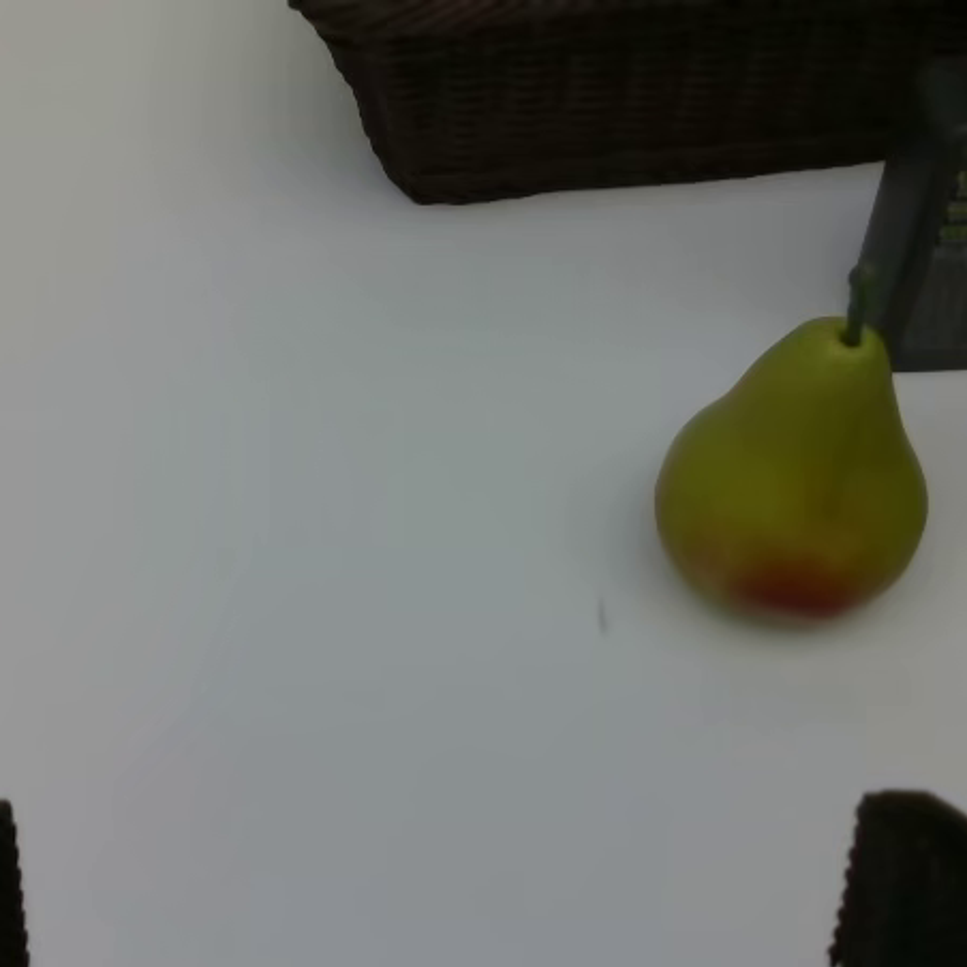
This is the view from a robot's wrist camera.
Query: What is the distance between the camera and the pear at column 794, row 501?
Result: The camera is 33.0 cm from the pear at column 794, row 501.
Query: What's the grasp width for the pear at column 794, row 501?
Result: Best guess: 7.1 cm.
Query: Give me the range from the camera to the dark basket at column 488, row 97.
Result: It's about 45.3 cm away.
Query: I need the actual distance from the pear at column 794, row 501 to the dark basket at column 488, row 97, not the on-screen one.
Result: About 19.9 cm apart.
